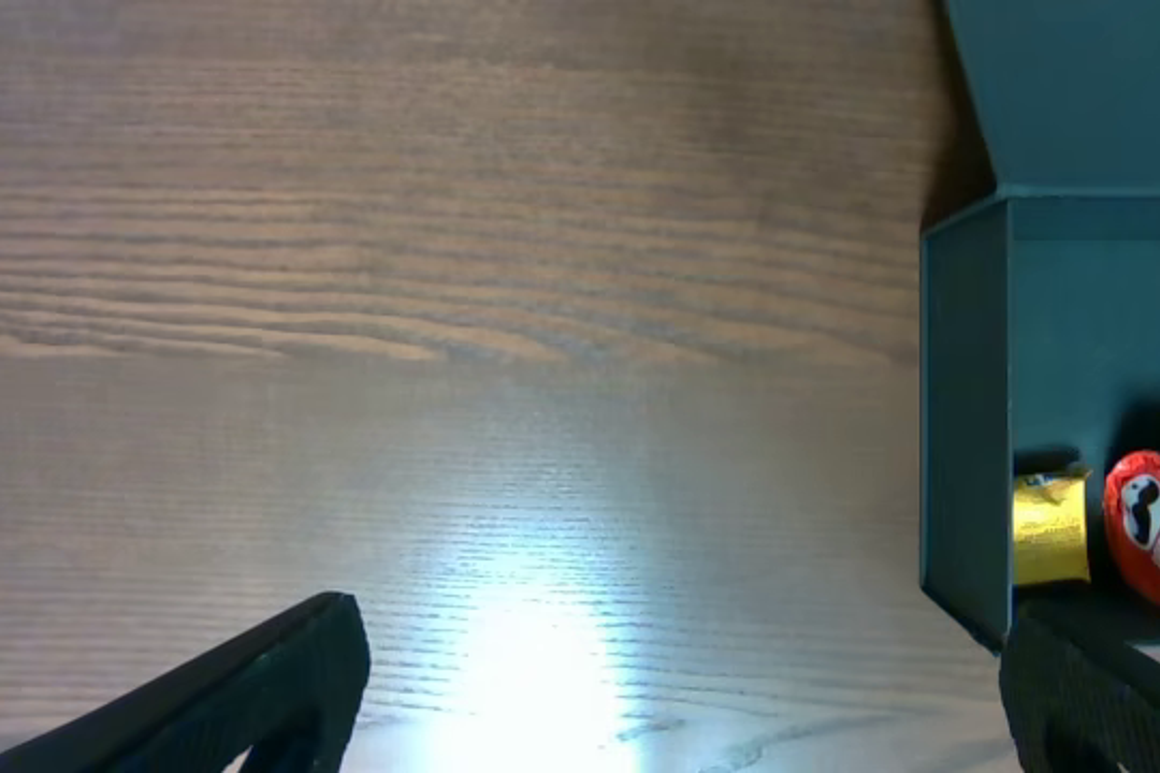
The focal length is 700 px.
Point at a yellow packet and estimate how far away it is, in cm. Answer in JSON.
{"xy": [1049, 494], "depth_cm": 32.6}
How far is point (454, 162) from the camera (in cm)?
33.7
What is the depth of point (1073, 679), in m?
0.078
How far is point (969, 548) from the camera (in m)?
0.304
